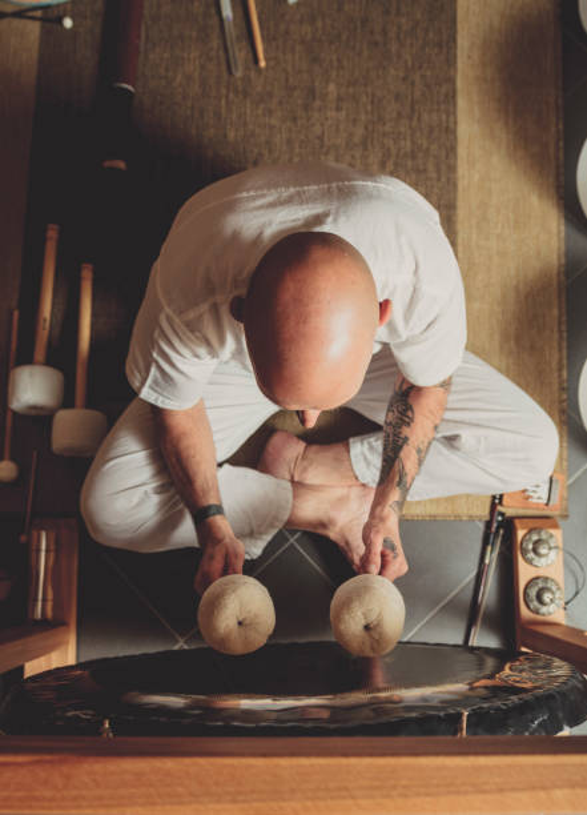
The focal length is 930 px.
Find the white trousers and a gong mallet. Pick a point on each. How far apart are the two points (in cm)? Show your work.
White trousers: pixel (261, 502), depth ≈ 153.5 cm
Gong mallet: pixel (80, 418), depth ≈ 159.1 cm
Gap across the image ≈ 34.1 cm
Depth gap = 159.1 − 153.5 = 5.6 cm
Straight-line distance = √(gap across the image² + depth gap²) = √(34.1² + 5.6²) = 34.6 cm
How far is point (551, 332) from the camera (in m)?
1.703
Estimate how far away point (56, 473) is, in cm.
166.6
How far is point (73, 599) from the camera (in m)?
1.629
